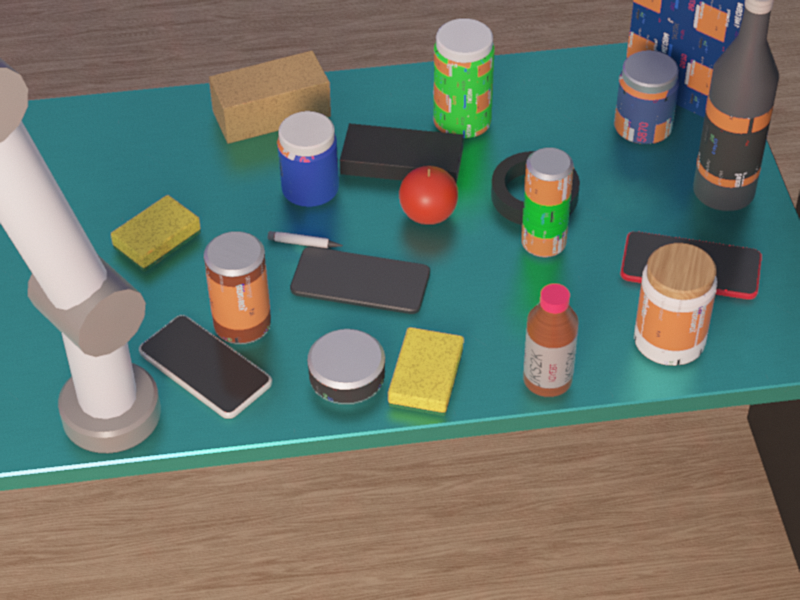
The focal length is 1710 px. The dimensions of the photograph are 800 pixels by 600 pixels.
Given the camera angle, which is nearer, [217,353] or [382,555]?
[217,353]

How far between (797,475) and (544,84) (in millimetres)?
871

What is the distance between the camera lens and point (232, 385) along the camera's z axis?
189.3 centimetres

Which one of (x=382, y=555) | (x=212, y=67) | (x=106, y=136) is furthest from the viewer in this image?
(x=212, y=67)

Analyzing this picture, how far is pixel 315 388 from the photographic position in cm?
188.7

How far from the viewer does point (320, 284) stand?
1.992 meters

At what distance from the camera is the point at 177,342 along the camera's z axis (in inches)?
76.19

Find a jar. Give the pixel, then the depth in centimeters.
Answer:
(308, 159), 202.4 centimeters

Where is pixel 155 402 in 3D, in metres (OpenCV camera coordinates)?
(-0.264, 0.111, 1.848)

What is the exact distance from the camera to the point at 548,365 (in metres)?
1.849

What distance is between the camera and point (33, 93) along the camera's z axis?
3.566m

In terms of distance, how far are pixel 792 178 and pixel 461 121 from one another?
142.4 cm

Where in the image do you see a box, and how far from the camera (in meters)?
[268, 95], 2.135 meters

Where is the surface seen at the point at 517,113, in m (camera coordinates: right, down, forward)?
(0.151, -0.239, 2.197)

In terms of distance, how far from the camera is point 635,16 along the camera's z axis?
2.154m

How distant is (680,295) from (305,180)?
0.487m

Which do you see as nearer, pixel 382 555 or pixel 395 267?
pixel 395 267

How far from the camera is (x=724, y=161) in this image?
2020 mm

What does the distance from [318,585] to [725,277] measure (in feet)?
3.435
